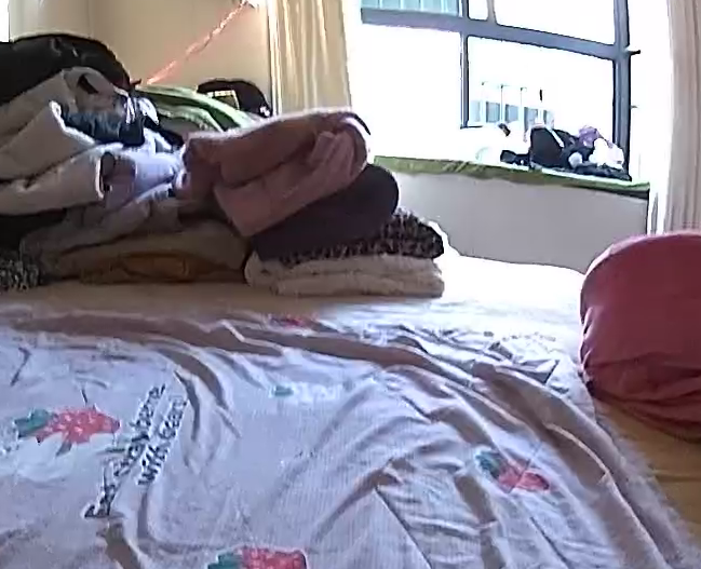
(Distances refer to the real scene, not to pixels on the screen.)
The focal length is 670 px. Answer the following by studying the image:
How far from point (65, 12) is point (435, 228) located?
6.234ft

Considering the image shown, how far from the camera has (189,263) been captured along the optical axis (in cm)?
129.3

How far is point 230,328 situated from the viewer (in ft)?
3.007

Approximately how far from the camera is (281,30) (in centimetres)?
253.7

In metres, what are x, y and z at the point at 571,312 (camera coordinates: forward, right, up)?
(1.259, 0.437, -0.035)

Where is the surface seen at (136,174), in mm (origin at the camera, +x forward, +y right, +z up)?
(1320, -428, 240)

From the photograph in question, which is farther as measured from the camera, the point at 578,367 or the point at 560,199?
the point at 560,199

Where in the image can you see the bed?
(291, 445)

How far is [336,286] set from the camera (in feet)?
4.083

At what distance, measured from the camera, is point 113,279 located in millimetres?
1285

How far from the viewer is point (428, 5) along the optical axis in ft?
10.923

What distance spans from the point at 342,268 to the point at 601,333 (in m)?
0.542

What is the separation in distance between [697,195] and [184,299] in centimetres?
242.4

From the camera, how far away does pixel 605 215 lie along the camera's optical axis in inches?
111.94

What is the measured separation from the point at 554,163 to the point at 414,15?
1069 mm

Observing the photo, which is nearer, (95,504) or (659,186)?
(95,504)

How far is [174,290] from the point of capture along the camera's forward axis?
4.039ft

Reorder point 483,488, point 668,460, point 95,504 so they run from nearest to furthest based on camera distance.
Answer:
1. point 95,504
2. point 483,488
3. point 668,460
